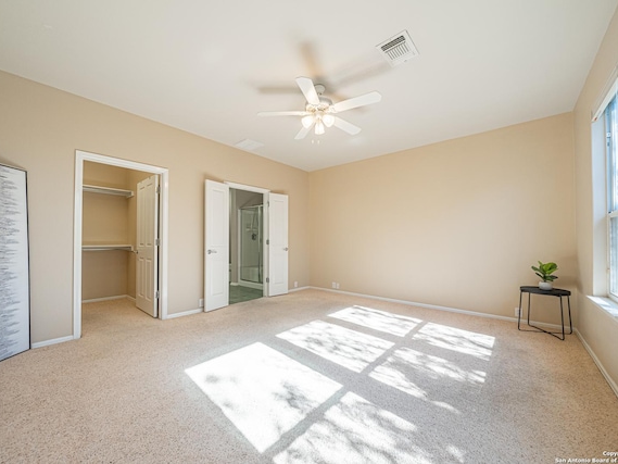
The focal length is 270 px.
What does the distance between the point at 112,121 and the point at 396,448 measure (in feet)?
14.2

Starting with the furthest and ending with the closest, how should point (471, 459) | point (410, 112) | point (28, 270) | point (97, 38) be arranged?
point (410, 112)
point (28, 270)
point (97, 38)
point (471, 459)

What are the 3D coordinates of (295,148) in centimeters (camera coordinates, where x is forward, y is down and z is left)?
(480, -151, 25)

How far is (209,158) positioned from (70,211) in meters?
2.02

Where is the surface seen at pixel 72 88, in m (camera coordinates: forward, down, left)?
(2.86, -1.59, 2.62)

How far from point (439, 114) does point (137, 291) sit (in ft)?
17.3

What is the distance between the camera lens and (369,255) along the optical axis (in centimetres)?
530

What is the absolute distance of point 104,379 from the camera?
212cm

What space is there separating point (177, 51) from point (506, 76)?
10.5 feet

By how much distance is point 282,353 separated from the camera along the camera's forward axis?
2.68 meters

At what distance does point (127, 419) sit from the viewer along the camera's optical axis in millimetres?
1655

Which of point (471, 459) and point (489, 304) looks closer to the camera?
point (471, 459)

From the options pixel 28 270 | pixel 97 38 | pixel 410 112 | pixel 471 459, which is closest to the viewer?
pixel 471 459

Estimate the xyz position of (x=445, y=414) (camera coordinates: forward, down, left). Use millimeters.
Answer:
(1786, 1202, -896)

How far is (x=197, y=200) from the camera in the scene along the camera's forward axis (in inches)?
164

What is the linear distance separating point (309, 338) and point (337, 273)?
2.79 metres

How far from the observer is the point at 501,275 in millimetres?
3958

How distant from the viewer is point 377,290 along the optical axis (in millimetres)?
5187

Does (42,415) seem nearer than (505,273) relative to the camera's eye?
Yes

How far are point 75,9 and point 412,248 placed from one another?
194 inches

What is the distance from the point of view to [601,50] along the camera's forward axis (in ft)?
7.73

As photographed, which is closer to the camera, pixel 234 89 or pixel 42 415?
pixel 42 415

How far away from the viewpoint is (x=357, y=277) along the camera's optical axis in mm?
5473
